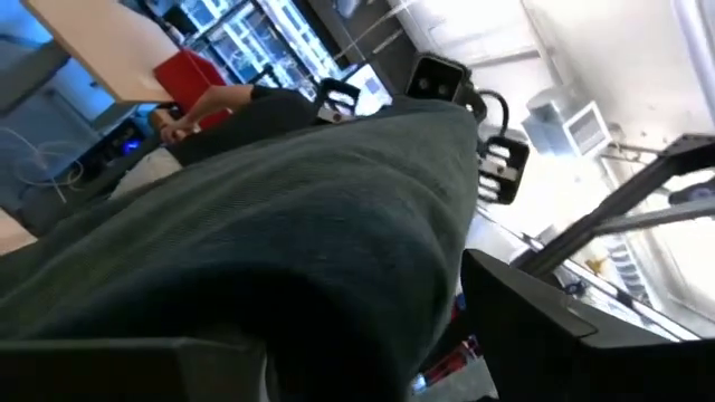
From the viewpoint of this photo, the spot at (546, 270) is 0.59m away.
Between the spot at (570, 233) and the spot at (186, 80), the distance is 1.73m.
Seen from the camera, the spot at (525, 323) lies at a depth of 0.07m.
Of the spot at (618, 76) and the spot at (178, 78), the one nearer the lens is the spot at (178, 78).
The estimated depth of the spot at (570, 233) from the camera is 0.60m.
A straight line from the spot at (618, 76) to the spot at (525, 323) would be 2.74m long.
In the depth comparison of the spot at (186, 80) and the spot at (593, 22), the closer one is the spot at (186, 80).
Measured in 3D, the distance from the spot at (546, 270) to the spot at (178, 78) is 1.75m.
